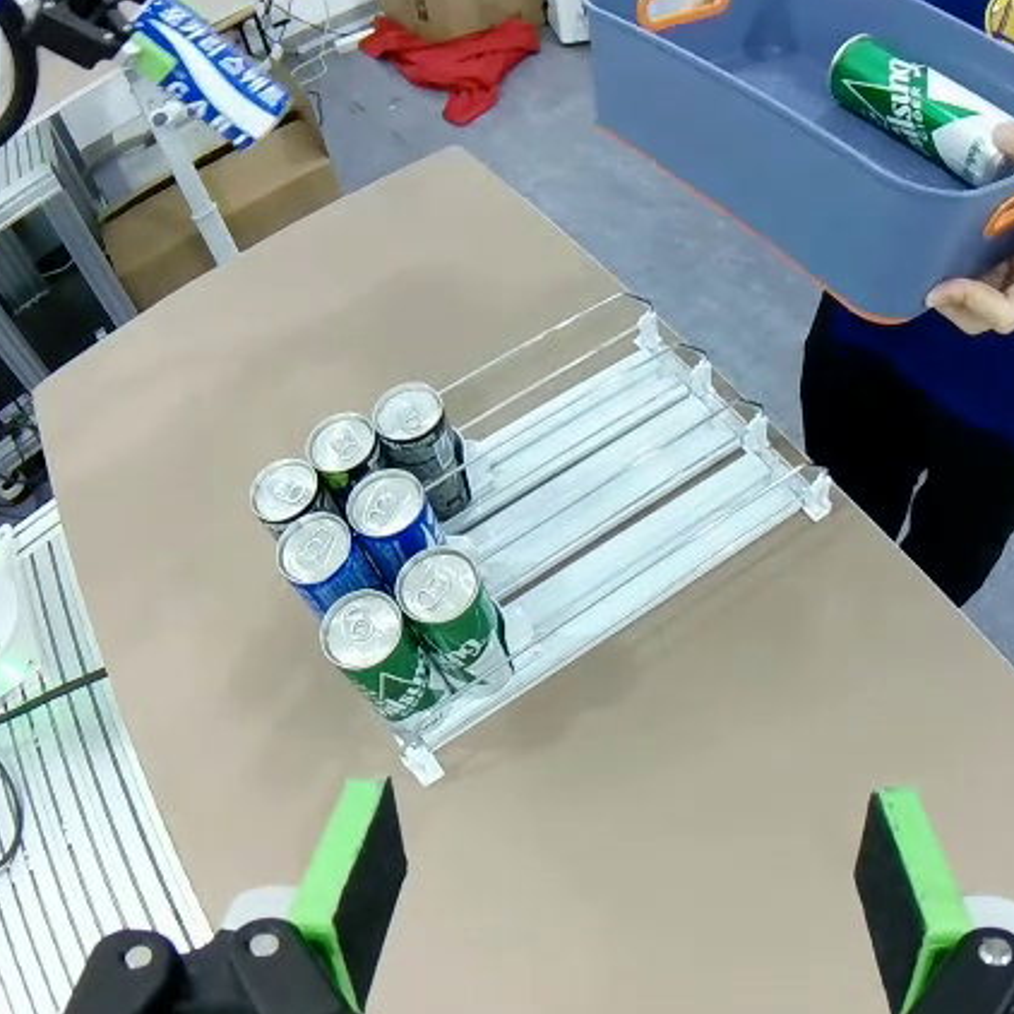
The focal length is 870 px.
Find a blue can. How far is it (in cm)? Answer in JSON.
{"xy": [390, 513], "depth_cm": 53.6}
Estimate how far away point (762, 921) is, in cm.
52.8
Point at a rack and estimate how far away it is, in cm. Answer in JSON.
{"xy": [625, 472], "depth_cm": 70.2}
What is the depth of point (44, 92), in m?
1.221
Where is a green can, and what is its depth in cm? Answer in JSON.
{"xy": [902, 97], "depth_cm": 45.5}
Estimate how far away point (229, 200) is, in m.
1.818
